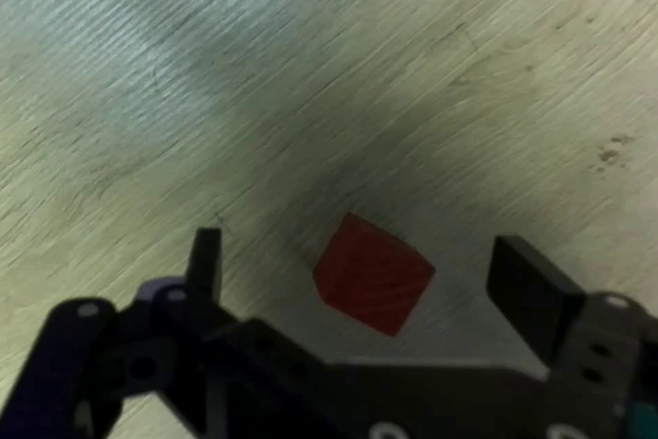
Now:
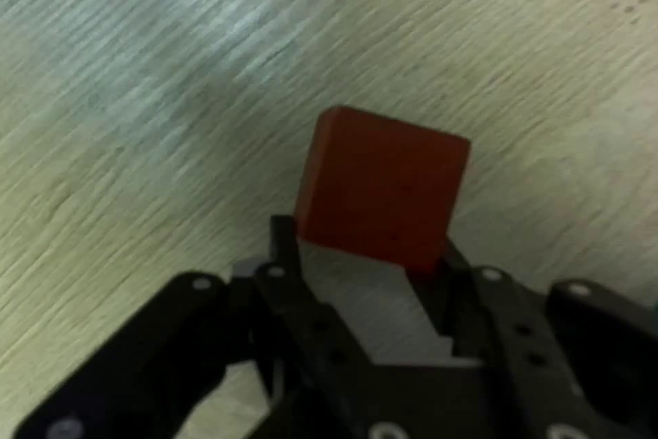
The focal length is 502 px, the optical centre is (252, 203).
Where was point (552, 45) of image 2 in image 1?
[546, 192]
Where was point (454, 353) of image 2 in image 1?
on the gripper
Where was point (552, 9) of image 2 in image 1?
[547, 168]
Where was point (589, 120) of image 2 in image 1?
[569, 243]
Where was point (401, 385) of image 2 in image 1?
on the gripper
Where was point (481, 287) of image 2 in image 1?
on the gripper
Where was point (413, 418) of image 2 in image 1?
on the gripper
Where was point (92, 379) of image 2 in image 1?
on the gripper
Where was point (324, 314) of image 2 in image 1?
on the gripper
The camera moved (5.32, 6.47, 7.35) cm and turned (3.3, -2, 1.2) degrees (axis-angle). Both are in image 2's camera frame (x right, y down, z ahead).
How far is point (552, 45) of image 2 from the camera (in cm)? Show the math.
Same point in image 1: (546, 192)
Lens distortion: small
With the camera's turn undone = (546, 192) rotated by (-3.3, 2, -1.2) degrees = (570, 215)
Parallax in y = 215 − 45 = 170 px
Pixels from centre = 215 − 203 = 12 px
Depth = (focal length × move down − pixels from centre × move ahead) ÷ parallax = (502 × 6.47 − 12 × 7.35) ÷ 170 = (3247.94 − 88.2) ÷ 170 = 3159.74 ÷ 170 = 18.6 cm
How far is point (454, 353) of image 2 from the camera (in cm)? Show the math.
Same point in image 1: it moves with the camera, so can't triangulate
Depth ≈ 13.4 cm
